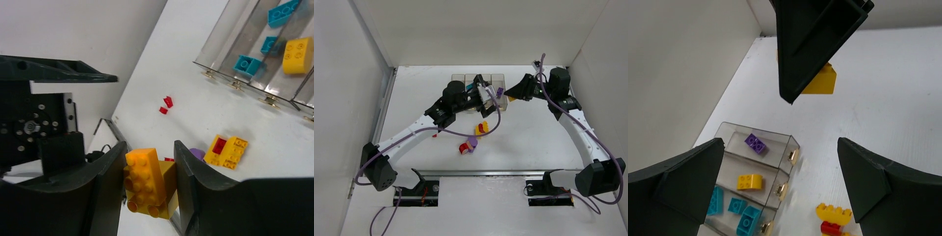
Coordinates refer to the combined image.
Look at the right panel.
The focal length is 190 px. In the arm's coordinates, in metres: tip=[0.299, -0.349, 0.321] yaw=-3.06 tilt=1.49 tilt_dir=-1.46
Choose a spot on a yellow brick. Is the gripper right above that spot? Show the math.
Yellow brick: pixel (822, 82)
Spot straight below the gripper: (840, 207)
Offset right in the image ≈ 0.040 m (as if seen from straight overhead; perspective puts the point's pixel left of the landing spot)
Offset up in the image ≈ 0.046 m
Image right, in the arm's axes = (cos(yaw), sin(yaw)) = (cos(-3.06), sin(-3.06)) = (-0.997, -0.082)
Image up, in the arm's axes = (-sin(yaw), cos(yaw)) = (0.082, -0.997)
Move = offset right * image right + offset up * image up = 0.040 * (-0.997, -0.082) + 0.046 * (0.082, -0.997) = (-0.036, -0.049) m
New position = tip + move = (0.299, -0.349) + (-0.036, -0.049) = (0.263, -0.398) m
Length of the move = sqrt((-0.036)^2 + (-0.049)^2) = 0.061 m
Lined up (within 0.02 m)? 0.061 >= 0.02, so no
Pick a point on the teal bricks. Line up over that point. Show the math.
Teal bricks: pixel (733, 206)
Spot straight below the gripper: (840, 207)
Offset right in the image ≈ -0.238 m
Offset up in the image ≈ 0.012 m
Image right, in the arm's axes = (cos(yaw), sin(yaw)) = (cos(-3.06), sin(-3.06)) = (-0.997, -0.082)
Image up, in the arm's axes = (-sin(yaw), cos(yaw)) = (0.082, -0.997)
Move = offset right * image right + offset up * image up = -0.238 * (-0.997, -0.082) + 0.012 * (0.082, -0.997) = (0.238, 0.008) m
New position = tip + move = (0.299, -0.349) + (0.238, 0.008) = (0.537, -0.341) m
Length of the move = sqrt(0.238^2 + 0.008^2) = 0.238 m
Already lined up (within 0.02 m)? 0.238 >= 0.02, so no
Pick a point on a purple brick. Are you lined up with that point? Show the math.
Purple brick: pixel (755, 143)
Spot straight below the gripper: (840, 207)
Offset right in the image ≈ -0.195 m
Offset up in the image ≈ 0.168 m
Image right, in the arm's axes = (cos(yaw), sin(yaw)) = (cos(-3.06), sin(-3.06)) = (-0.997, -0.082)
Image up, in the arm's axes = (-sin(yaw), cos(yaw)) = (0.082, -0.997)
Move = offset right * image right + offset up * image up = -0.195 * (-0.997, -0.082) + 0.168 * (0.082, -0.997) = (0.208, -0.152) m
New position = tip + move = (0.299, -0.349) + (0.208, -0.152) = (0.507, -0.501) m
Length of the move = sqrt(0.208^2 + (-0.152)^2) = 0.258 m
Lined up (within 0.02 m)? 0.258 >= 0.02, so no
